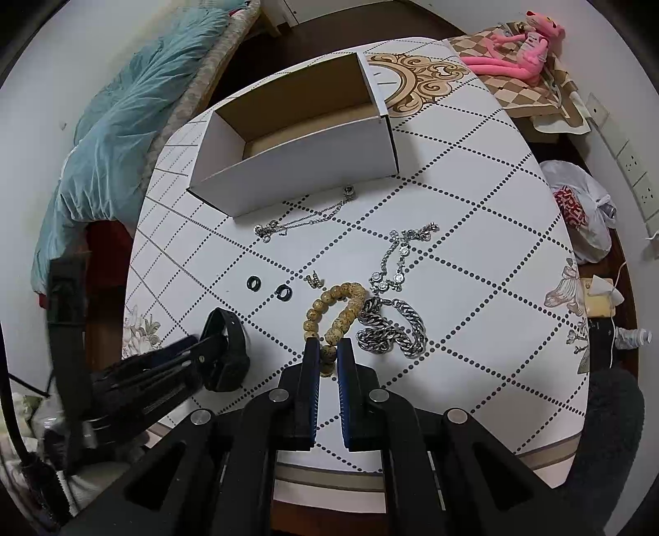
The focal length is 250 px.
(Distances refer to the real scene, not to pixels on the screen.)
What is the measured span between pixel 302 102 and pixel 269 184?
0.398 feet

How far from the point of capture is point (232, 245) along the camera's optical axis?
0.25 meters

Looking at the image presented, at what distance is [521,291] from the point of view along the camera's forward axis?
14.7 cm

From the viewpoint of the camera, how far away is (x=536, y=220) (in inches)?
5.93

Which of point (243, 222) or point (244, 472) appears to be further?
point (243, 222)

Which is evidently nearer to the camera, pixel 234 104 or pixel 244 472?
pixel 244 472

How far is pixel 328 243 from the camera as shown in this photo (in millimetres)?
211

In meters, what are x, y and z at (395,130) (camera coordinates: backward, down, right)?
(-0.215, -0.149, 0.068)

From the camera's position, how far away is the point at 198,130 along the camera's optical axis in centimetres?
36.1

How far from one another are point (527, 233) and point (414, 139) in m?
0.13

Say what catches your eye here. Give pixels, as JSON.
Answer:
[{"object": "beaded bracelet", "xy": [329, 313]}, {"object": "teal quilt", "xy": [124, 123]}]

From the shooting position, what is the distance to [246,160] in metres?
0.17

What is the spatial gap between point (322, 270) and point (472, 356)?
0.14 metres

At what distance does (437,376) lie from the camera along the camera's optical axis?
0.16 m

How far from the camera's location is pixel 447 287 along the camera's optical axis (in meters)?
0.17

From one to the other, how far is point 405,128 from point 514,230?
14.2 cm

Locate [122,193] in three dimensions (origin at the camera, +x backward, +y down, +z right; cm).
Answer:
(-33.5, -16.0, -37.8)

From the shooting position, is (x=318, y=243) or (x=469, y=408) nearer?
(x=469, y=408)
